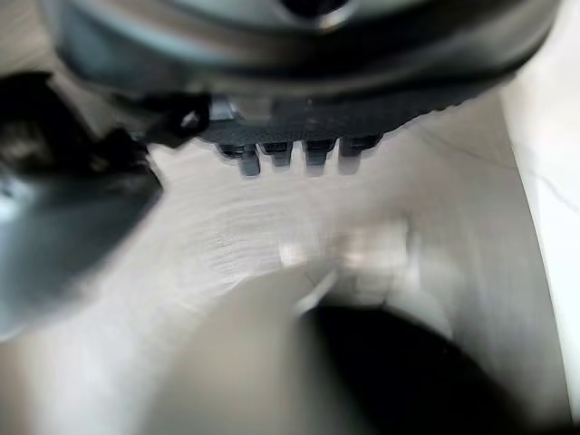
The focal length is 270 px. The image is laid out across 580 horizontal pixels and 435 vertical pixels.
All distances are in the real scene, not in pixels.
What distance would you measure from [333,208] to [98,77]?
0.568 meters

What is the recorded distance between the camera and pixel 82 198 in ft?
0.343

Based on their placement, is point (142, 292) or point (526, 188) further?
point (142, 292)

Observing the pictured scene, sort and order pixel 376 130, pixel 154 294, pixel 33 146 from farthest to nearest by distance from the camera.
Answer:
pixel 154 294 → pixel 33 146 → pixel 376 130

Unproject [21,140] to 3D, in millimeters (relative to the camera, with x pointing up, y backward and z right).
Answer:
(28, -89, -93)

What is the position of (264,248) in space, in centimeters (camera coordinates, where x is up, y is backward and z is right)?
(-6.3, -64.4, -7.8)

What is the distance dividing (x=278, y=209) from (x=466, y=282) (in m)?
0.448

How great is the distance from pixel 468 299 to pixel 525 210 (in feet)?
0.731

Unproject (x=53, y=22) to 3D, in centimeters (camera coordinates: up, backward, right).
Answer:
(3.0, -3.8, -3.6)

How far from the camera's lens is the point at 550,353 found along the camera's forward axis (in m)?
0.627

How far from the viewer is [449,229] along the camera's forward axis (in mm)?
584

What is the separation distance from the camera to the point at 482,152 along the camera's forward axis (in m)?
0.543

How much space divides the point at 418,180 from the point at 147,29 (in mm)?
601

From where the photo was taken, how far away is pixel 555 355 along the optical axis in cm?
62.7

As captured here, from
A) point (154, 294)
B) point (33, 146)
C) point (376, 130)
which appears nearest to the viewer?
point (376, 130)

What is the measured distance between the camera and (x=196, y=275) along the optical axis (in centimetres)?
68.4

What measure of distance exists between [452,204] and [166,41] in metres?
0.636

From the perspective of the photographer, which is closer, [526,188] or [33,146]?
[33,146]

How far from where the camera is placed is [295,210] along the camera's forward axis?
61.2 cm

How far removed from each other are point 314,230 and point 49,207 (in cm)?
53.6

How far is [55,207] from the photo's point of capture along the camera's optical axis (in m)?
0.100

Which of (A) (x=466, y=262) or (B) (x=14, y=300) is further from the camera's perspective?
(A) (x=466, y=262)

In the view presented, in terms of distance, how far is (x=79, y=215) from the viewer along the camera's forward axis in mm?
108
